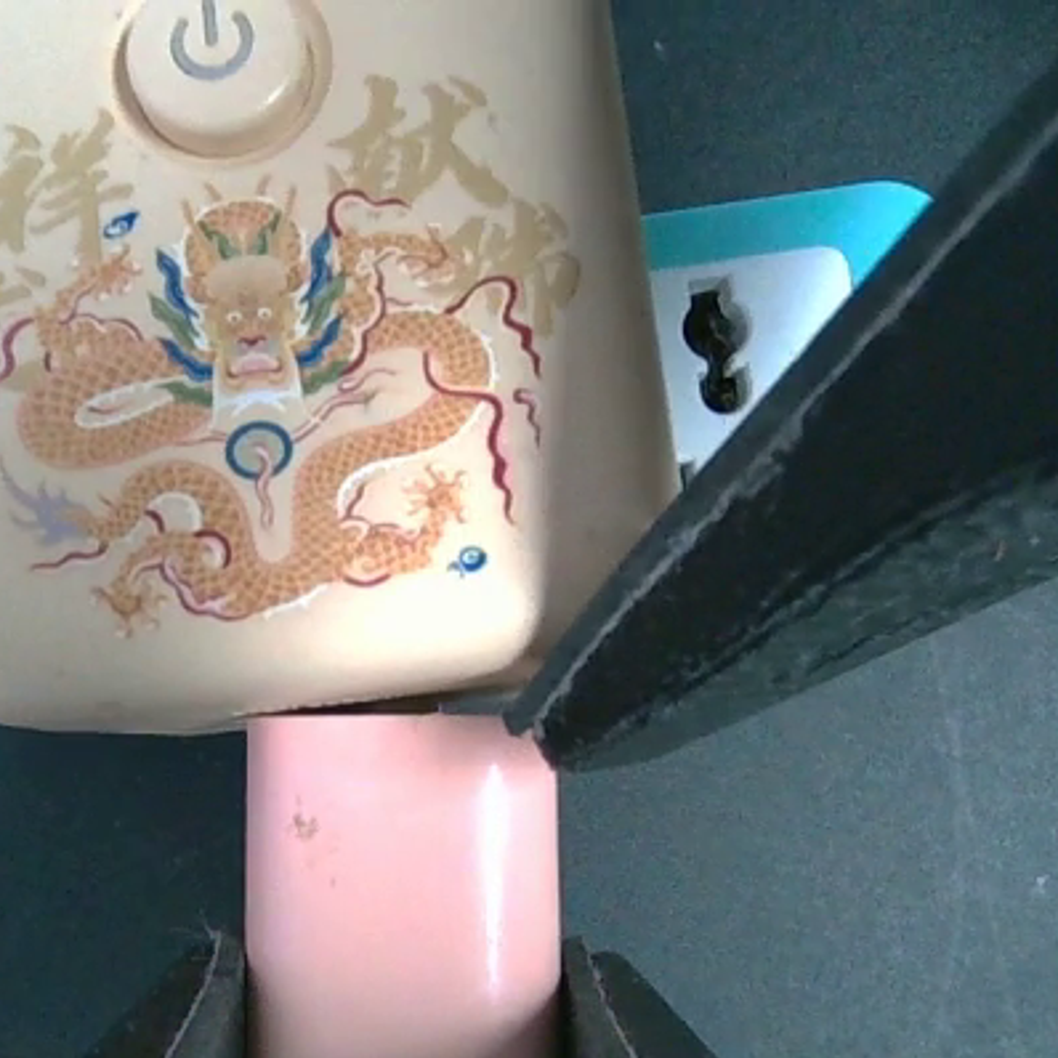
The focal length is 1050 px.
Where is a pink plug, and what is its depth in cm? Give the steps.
Location: (405, 889)
Endpoints: (251, 984), (556, 984)
Apparent size = 556 - 251 = 305 px
True size ≈ 2.4 cm
Depth = focal length * true size / apparent size = 1050 * 2.4 / 305 = 8.3 cm
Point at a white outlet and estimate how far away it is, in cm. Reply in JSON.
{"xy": [777, 293], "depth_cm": 12.2}
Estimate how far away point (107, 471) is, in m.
0.068
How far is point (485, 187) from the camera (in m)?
0.069
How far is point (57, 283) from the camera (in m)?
0.070
